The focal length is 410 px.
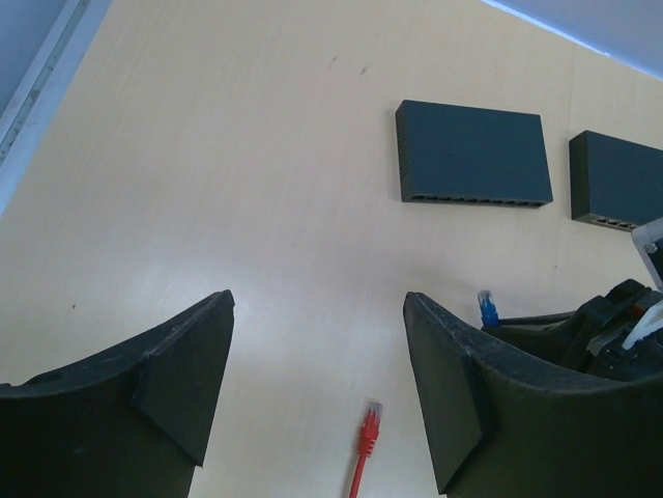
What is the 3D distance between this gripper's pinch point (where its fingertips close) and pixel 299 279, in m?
0.21

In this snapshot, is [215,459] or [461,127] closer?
[215,459]

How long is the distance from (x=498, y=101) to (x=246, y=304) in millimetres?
359

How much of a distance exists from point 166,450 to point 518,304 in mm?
386

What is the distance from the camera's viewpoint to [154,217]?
347 millimetres

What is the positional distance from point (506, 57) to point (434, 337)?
1.582 feet

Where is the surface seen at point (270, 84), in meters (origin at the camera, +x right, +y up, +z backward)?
(-0.063, 0.168, -0.398)

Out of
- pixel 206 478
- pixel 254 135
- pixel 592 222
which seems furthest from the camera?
pixel 592 222

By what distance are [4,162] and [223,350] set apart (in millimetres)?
339

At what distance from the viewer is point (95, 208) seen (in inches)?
13.32

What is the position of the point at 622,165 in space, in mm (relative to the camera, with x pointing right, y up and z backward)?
(320, 99, -446)

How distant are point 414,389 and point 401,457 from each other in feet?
0.19

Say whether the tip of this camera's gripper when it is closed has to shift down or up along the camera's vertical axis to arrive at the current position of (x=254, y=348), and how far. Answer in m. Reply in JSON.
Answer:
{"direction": "down", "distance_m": 0.062}

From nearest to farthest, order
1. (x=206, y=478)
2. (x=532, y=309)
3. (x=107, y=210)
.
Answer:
(x=206, y=478), (x=107, y=210), (x=532, y=309)

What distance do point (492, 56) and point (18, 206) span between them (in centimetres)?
50.4

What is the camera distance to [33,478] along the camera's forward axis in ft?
0.18

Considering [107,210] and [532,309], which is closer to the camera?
[107,210]

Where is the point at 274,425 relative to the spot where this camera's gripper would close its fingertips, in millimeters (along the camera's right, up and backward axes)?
(-44, -124, -182)

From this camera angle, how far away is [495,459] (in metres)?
0.07

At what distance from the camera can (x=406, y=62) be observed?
1.446 feet

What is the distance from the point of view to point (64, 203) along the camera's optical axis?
0.33 metres

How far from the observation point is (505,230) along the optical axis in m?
0.42

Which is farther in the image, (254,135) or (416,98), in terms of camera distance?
(416,98)

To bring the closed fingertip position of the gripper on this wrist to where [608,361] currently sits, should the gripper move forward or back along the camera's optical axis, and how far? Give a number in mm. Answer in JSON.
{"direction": "forward", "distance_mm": 75}

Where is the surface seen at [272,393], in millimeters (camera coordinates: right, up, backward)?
(-51, -116, -337)

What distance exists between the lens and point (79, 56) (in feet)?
1.22

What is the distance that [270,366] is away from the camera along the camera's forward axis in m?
0.34
